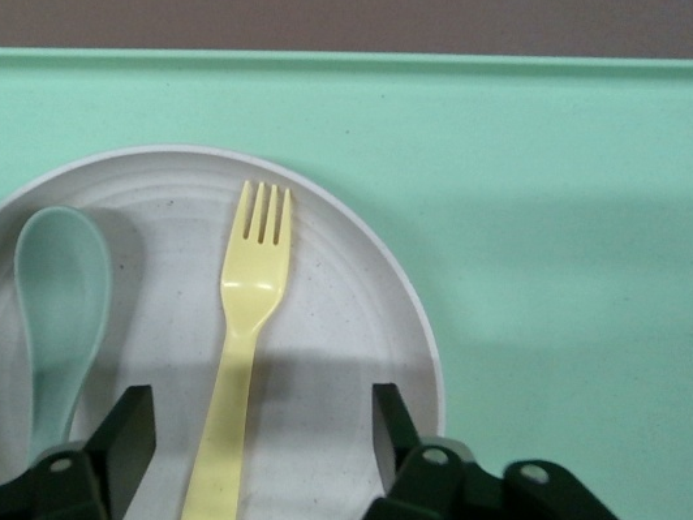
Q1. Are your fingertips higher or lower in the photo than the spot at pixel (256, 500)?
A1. higher

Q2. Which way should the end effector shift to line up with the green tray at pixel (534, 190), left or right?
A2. right

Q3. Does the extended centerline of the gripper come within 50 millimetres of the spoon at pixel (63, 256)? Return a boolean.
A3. false

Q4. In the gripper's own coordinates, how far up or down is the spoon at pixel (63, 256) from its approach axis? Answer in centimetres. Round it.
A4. up by 4 centimetres

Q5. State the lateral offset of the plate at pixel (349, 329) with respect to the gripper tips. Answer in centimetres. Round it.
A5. right by 3 centimetres

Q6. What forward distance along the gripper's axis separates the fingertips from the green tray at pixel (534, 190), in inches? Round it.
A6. 2 inches

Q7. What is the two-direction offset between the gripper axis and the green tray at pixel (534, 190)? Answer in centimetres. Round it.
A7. right by 11 centimetres, up by 7 centimetres

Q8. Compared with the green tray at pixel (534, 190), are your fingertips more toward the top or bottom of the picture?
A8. bottom

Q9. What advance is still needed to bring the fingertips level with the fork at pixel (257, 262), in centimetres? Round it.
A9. 4 centimetres

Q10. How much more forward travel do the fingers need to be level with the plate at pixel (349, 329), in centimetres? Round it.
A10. 4 centimetres

